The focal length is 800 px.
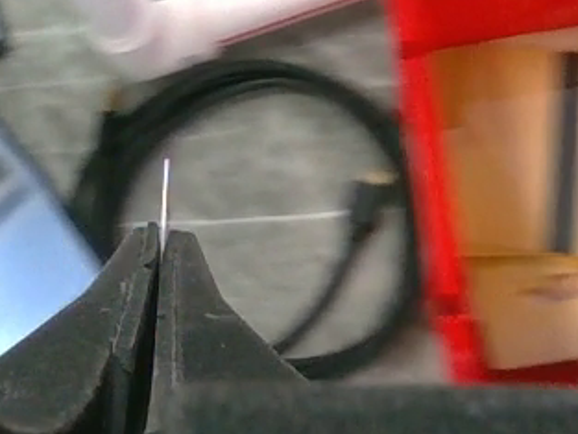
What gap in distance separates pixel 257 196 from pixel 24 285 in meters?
0.11

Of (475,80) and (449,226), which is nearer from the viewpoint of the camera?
(449,226)

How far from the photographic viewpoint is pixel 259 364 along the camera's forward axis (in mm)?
86

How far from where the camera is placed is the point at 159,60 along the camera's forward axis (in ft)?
1.15

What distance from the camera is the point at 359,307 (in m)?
0.35

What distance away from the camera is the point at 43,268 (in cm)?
35.0

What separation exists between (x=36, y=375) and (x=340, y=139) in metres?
0.29

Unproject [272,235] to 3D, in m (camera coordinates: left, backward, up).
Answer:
(0.009, -0.361, -0.008)

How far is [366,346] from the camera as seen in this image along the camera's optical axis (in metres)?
0.34

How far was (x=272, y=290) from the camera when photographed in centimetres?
35.6

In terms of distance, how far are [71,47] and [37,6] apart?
3.2 centimetres

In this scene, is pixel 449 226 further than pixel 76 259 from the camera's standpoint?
No

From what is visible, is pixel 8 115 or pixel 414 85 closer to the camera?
pixel 414 85

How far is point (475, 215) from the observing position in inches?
13.20

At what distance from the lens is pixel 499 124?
0.34 meters

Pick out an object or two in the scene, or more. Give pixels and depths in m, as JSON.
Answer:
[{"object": "credit card", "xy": [165, 191], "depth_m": 0.367}]

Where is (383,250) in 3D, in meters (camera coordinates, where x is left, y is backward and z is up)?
(-0.039, -0.352, -0.014)

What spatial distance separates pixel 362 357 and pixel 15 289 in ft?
0.50
